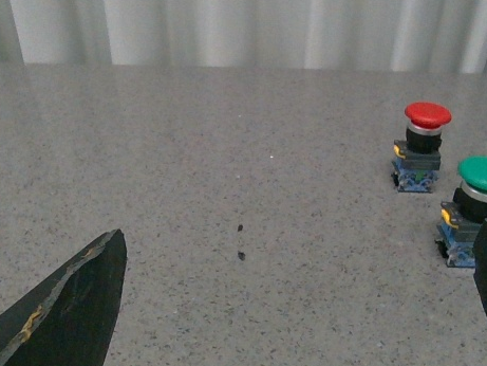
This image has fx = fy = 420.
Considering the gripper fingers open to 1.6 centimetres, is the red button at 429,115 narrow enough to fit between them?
no

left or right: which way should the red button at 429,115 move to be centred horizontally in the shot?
left

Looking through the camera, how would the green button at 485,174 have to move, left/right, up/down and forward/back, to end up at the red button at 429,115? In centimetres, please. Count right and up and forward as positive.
[-0.4, +4.5, +8.0]

